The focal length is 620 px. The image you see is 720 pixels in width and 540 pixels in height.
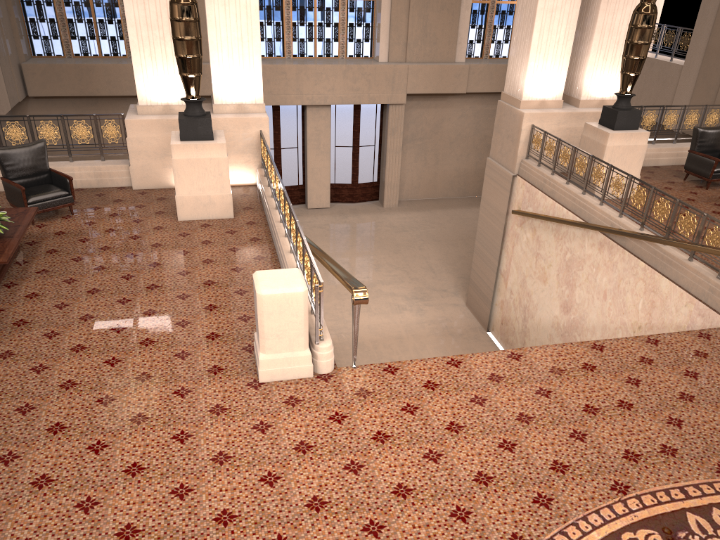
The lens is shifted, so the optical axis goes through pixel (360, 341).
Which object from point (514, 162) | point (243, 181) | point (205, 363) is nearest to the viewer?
point (205, 363)

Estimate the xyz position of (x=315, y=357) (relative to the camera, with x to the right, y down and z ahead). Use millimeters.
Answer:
(-366, 135, 5083)

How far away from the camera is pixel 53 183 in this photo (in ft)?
26.3

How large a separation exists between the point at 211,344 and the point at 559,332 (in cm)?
573

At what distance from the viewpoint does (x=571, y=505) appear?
3.99 m

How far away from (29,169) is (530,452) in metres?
6.91

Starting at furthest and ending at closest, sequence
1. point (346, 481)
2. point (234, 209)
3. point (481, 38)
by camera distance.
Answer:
point (481, 38), point (234, 209), point (346, 481)

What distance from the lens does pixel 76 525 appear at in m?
3.72

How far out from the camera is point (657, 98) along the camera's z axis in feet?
45.3

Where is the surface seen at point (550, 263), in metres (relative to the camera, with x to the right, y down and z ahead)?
(2.87, -1.17, 9.34)

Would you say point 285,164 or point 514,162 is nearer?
point 514,162

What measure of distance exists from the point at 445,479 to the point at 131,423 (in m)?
2.29

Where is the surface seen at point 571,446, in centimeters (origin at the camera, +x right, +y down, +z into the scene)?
(152, 76, 447)

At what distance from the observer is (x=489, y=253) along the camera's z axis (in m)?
11.2

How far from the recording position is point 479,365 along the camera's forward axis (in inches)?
209

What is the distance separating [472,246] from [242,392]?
36.7 feet

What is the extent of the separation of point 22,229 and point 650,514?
629 cm

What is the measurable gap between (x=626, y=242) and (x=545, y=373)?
3258mm

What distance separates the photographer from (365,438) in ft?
14.7

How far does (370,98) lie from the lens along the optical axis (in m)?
15.5

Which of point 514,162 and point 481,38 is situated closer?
point 514,162

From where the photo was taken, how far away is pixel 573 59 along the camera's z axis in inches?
398

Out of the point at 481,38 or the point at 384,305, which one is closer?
the point at 384,305
